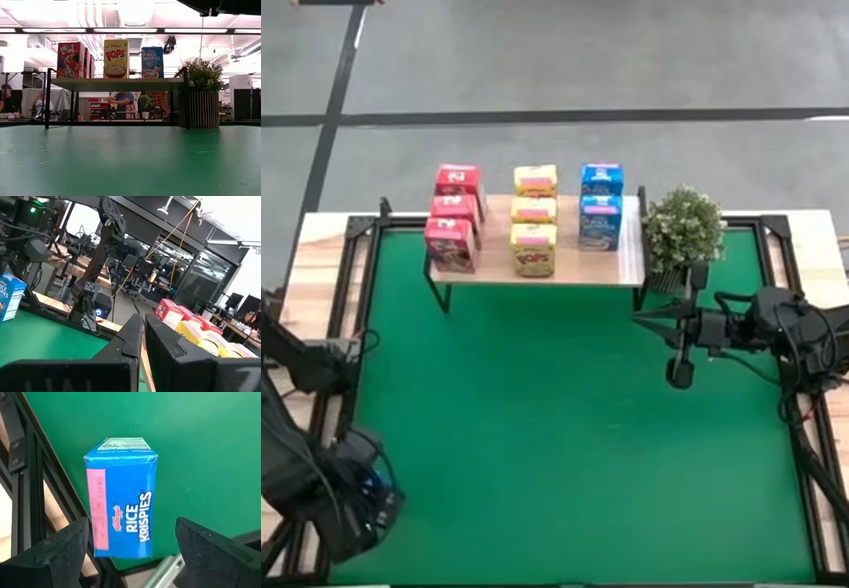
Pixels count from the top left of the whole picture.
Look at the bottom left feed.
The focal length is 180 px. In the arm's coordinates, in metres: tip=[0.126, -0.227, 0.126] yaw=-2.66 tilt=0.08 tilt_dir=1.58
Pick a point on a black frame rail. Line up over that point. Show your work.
Black frame rail: pixel (30, 474)
Spot straight below the gripper: (132, 512)
Gap right in the image ≈ -0.097 m
Gap up in the image ≈ 0.007 m
Image right, in the arm's axes = (cos(yaw), sin(yaw)) = (cos(-2.66), sin(-2.66)) = (-0.886, -0.463)
Image up, in the arm's axes = (-sin(yaw), cos(yaw)) = (0.463, -0.886)
Move = gap right * image right + gap up * image up = -0.097 * (-0.886, -0.463) + 0.007 * (0.463, -0.886) = (0.089, 0.039) m
New position = tip + move = (0.126, -0.227) + (0.089, 0.039) = (0.215, -0.188) m
Distance to move = sqrt(0.089^2 + 0.039^2) = 0.097 m
Lined up before the move (within 0.02 m)? 0.097 >= 0.02, so no
